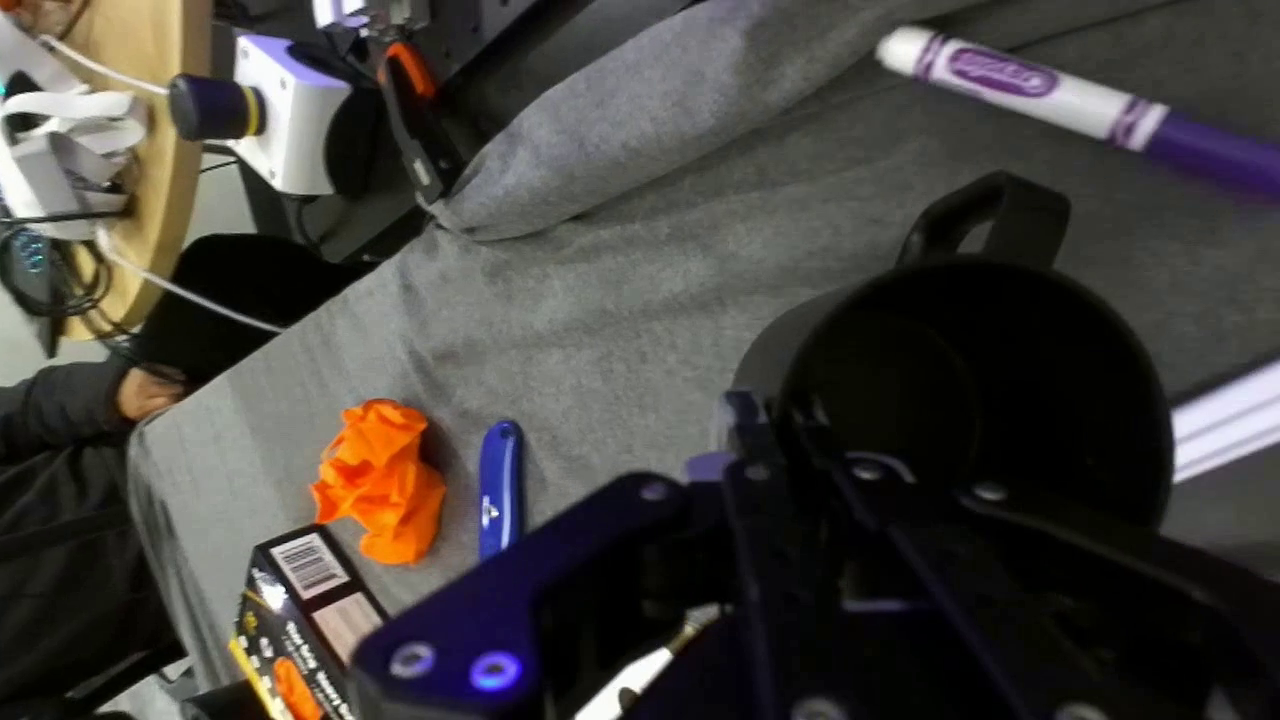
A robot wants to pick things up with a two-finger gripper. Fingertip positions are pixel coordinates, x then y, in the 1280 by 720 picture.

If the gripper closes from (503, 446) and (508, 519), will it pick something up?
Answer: No

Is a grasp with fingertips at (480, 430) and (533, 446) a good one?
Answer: No

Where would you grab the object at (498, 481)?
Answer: [[472, 505], [532, 557]]

